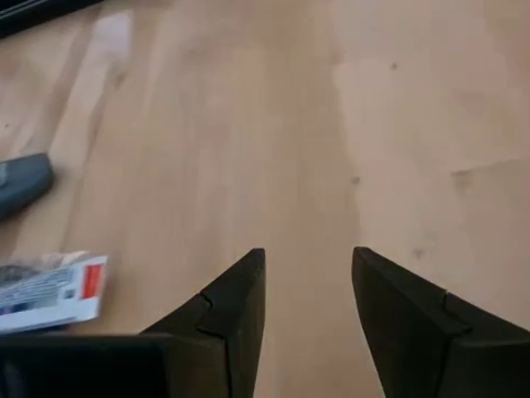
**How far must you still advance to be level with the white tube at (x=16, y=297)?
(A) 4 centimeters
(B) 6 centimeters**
B

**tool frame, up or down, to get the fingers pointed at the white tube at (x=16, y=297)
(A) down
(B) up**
A

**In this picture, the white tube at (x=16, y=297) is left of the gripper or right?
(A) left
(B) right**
A

